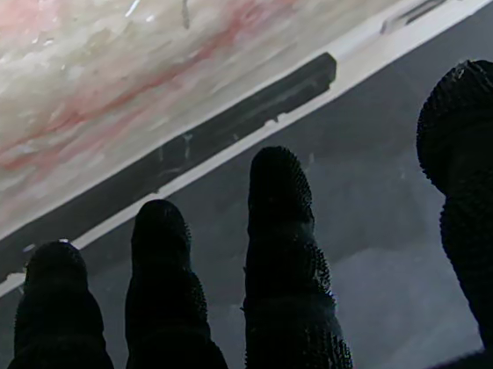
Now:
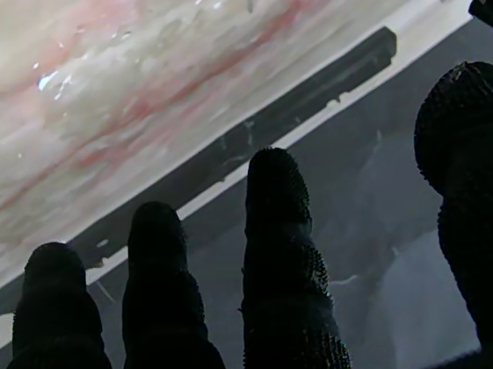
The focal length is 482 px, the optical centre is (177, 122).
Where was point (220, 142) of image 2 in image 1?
[157, 153]
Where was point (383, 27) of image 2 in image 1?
[325, 53]
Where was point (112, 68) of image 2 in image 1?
[34, 73]
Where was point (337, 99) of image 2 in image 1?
[275, 119]
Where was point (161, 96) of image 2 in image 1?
[93, 104]
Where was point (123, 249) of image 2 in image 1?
hidden
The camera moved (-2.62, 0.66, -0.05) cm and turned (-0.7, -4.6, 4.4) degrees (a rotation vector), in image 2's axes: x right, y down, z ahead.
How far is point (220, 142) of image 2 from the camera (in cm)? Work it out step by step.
In image 1: (157, 153)
Lens distortion: small
Corrected for the turn = (157, 153) rotated by (0.7, 4.6, -4.4) degrees = (198, 147)
Shift in x = 198 − 220 = -22 px
Pixels from centre = 198 − 177 = 21 px
Depth = (focal length × move right − pixels from centre × move ahead) / shift = (482 × (-2.62) − 21 × (-0.05)) / (-22) = (-1262.84 − (-1.05)) / (-22) = -1261.79 / (-22) = 57.4 cm
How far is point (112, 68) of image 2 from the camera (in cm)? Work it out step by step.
In image 1: (34, 73)
Lens distortion: small
Corrected for the turn = (34, 73) rotated by (0.7, 4.6, -4.4) degrees = (72, 78)
Shift in x = 72 − 112 = -40 px
Pixels from centre = 72 − 177 = -105 px
Depth = (focal length × move right − pixels from centre × move ahead) / shift = (482 × (-2.62) − (-105) × (-0.05)) / (-40) = (-1262.84 − 5.25) / (-40) = -1268.09 / (-40) = 31.7 cm
